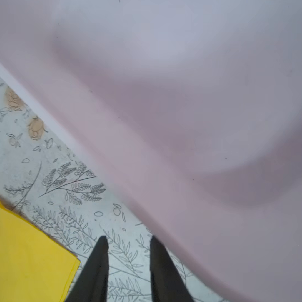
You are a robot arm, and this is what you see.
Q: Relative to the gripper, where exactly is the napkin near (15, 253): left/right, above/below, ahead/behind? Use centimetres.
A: left 10.5, down 7.9 and forward 5.2
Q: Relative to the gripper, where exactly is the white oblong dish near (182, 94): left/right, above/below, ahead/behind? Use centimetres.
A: right 4.0, up 5.5 and forward 7.1
